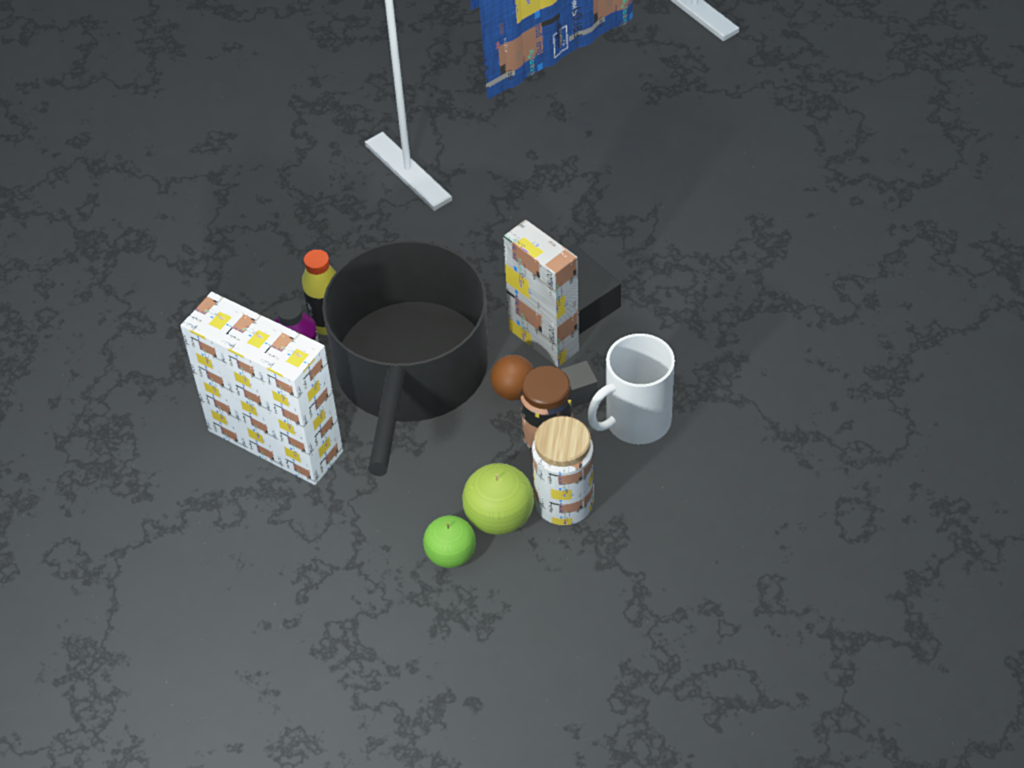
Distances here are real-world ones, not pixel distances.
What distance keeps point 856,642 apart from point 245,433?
0.763m

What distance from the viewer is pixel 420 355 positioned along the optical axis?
2460 mm

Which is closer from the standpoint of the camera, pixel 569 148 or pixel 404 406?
pixel 404 406

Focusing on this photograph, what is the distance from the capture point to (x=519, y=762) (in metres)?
2.111

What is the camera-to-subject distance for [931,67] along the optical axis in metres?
2.753

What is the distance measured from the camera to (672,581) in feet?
7.366

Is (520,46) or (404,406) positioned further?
(520,46)

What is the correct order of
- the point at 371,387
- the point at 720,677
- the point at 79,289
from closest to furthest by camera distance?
the point at 720,677
the point at 371,387
the point at 79,289

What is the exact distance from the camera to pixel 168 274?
8.416 ft

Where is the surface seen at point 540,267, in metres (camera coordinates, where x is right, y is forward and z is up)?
(0.034, 2.322, 0.139)

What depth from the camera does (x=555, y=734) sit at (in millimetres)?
2130

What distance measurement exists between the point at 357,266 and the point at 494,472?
1.146 feet

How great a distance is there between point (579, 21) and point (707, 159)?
0.259 metres

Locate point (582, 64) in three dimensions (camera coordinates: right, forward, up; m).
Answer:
(0.101, 2.783, 0.457)

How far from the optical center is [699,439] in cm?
236.8

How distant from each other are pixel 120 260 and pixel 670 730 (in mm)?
991

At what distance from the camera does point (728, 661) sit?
2.178m
